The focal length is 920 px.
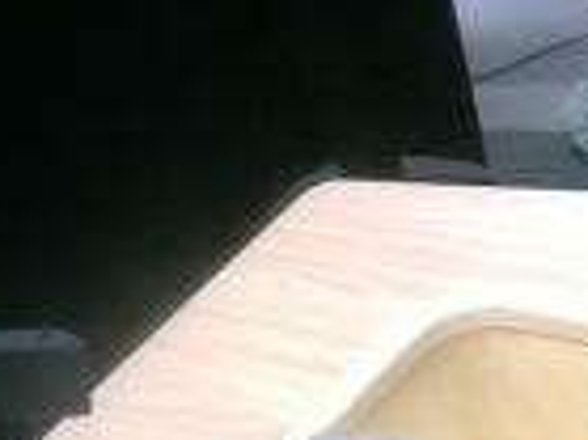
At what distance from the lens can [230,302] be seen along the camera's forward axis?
2.020 feet

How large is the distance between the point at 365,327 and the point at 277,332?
0.06m

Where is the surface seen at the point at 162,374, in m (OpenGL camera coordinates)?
(-0.084, -0.098, -0.574)

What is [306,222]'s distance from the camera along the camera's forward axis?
2.199ft

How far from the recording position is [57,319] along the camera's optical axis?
120.4cm

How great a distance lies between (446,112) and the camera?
1.56 metres

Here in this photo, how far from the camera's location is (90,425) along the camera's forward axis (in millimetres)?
555

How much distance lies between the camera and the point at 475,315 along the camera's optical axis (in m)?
0.28

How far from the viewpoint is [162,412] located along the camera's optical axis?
21.23 inches

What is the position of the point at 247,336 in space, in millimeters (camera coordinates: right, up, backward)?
(-30, -73, -577)

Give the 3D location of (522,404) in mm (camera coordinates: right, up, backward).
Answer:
(68, -56, -287)

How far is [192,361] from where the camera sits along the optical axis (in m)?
0.57

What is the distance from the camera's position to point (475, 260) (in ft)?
1.83
